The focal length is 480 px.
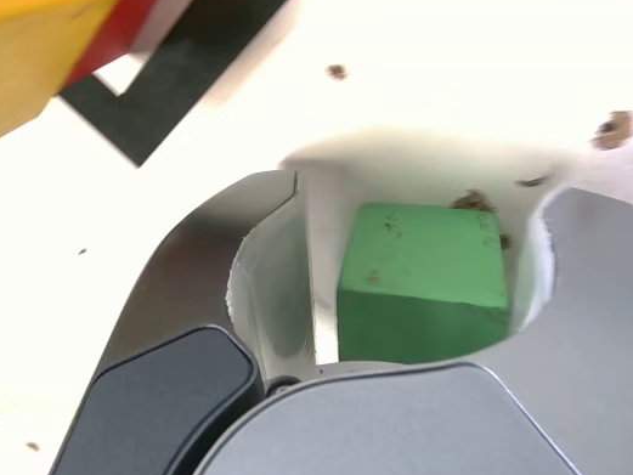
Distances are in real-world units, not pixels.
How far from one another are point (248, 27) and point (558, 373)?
0.106 metres

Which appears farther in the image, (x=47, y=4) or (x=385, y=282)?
(x=385, y=282)

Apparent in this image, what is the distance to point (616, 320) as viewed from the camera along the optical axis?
0.220 feet

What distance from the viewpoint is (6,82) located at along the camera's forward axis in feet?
0.245

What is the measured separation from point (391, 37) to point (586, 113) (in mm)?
52

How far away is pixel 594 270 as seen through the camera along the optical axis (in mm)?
75

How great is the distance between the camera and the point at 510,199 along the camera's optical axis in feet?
0.443

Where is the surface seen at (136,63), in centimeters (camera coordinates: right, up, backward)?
(-5.2, 5.1, -13.4)

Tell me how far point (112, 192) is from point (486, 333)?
5.11 inches

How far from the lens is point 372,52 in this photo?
0.391ft

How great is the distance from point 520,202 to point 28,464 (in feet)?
1.189

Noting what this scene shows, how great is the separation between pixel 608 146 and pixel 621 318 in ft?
0.233

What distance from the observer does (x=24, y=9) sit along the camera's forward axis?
6.3 centimetres

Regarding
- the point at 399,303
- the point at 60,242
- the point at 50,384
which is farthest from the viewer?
the point at 50,384

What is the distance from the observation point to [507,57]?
0.372 feet

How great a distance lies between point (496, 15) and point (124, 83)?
0.104 metres

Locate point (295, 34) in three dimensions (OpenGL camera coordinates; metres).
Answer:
(-0.005, 0.053, -0.120)

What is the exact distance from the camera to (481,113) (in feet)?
0.402

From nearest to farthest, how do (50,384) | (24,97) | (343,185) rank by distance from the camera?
(24,97) < (343,185) < (50,384)

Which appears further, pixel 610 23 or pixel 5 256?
pixel 5 256

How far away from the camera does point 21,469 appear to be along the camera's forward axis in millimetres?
335

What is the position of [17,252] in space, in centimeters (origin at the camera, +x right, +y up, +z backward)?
(-12.7, -0.6, -19.6)

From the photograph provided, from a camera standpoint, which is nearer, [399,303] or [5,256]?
[399,303]
